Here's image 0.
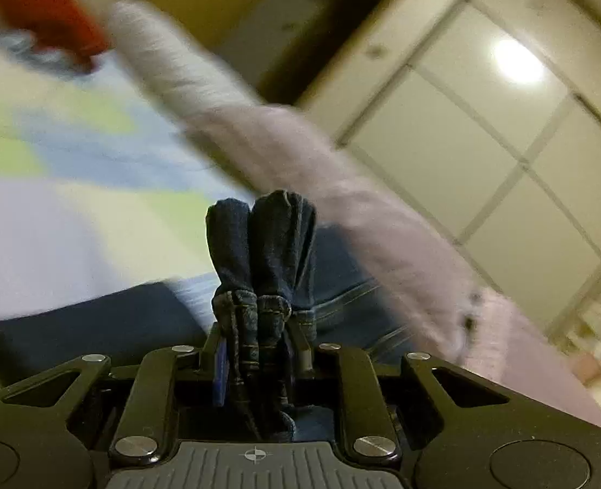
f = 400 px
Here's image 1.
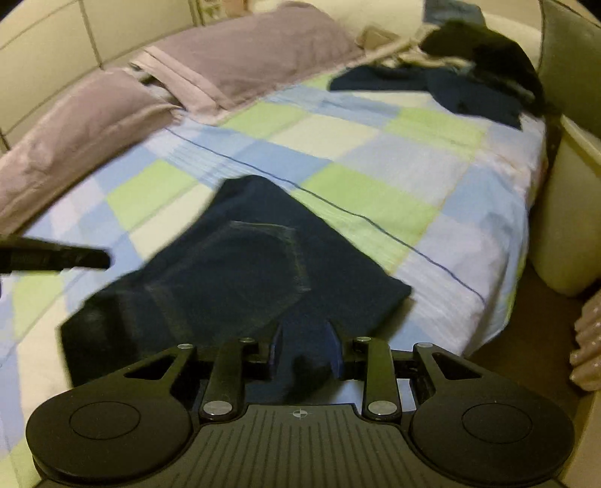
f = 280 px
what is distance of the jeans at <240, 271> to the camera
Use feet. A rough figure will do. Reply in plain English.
Around 1ft.
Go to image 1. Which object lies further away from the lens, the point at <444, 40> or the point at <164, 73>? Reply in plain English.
The more distant is the point at <164, 73>.
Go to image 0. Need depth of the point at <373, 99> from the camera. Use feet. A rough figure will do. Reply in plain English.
It's about 7ft away.
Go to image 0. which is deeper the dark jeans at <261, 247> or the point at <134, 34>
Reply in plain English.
It would be the point at <134, 34>.
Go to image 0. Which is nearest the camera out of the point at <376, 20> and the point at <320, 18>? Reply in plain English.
That would be the point at <376, 20>.
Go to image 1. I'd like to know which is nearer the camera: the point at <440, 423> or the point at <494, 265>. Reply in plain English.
The point at <440, 423> sits closer.
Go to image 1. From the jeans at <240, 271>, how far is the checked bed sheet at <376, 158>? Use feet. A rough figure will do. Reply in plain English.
Just about 1ft.
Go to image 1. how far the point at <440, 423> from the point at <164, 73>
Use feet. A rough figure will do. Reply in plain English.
Roughly 3ft.
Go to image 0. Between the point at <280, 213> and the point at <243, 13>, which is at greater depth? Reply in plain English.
The point at <243, 13> sits farther back.
